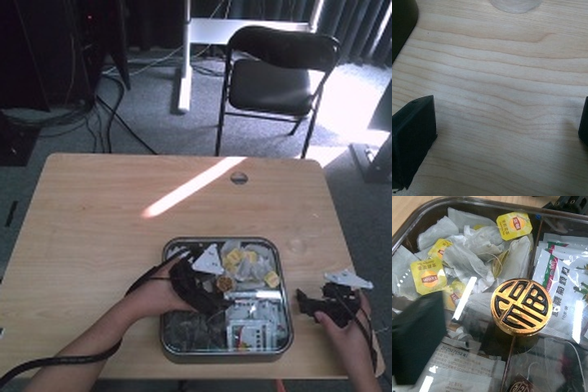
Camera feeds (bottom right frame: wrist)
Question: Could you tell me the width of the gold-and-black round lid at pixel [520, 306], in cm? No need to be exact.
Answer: 3 centimetres

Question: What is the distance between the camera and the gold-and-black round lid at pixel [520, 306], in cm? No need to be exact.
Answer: 9 centimetres

